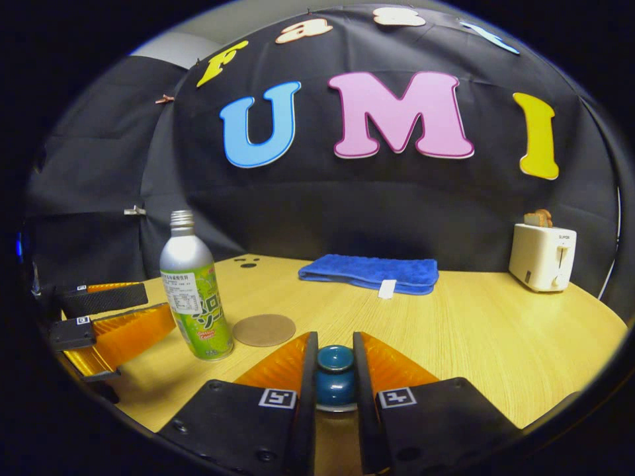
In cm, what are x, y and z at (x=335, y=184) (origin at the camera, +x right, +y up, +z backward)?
(4.9, 17.8, -59.8)

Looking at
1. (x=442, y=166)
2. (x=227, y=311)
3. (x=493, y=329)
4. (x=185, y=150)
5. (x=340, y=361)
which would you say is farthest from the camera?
(x=185, y=150)

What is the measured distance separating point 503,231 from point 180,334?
78.7cm

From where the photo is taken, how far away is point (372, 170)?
539 mm

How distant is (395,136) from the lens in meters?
0.472

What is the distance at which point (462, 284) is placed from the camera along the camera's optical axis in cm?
42.6

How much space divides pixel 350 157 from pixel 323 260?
0.364 meters

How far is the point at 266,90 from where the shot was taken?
562 millimetres

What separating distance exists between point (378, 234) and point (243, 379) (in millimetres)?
574

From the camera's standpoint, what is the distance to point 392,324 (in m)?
0.300

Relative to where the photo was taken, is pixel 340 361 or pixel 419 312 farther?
pixel 419 312

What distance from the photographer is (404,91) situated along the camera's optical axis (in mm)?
408

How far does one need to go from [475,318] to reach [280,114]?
791 mm

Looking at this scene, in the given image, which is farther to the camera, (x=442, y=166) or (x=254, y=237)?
(x=254, y=237)

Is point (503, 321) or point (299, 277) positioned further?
point (299, 277)

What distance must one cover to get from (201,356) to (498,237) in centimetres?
71.7

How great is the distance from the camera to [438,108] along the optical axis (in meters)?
0.388

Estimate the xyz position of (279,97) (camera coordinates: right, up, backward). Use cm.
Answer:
(-13.9, 53.2, -55.6)

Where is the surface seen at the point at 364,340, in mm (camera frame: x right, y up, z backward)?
(29, -77, -122)

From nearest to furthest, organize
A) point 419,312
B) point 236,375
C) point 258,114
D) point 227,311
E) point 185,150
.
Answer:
point 236,375, point 419,312, point 227,311, point 258,114, point 185,150

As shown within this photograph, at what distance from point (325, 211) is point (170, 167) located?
0.821m

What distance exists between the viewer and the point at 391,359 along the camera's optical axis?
9.3cm

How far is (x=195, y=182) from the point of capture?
2.748 feet
